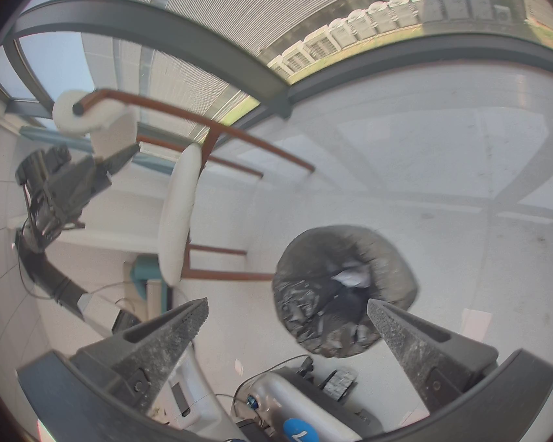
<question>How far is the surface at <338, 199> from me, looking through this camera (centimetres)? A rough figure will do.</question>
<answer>about 54 centimetres</answer>
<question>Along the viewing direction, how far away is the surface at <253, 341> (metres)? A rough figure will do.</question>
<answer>about 0.77 metres</answer>
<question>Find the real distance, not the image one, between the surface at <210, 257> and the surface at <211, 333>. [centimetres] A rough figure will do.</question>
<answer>about 62 centimetres</answer>
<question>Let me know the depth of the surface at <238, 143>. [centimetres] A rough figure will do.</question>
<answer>about 122 centimetres</answer>
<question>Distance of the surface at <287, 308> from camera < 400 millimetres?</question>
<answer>yes</answer>
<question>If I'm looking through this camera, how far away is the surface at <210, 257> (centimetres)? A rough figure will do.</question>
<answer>about 129 centimetres</answer>
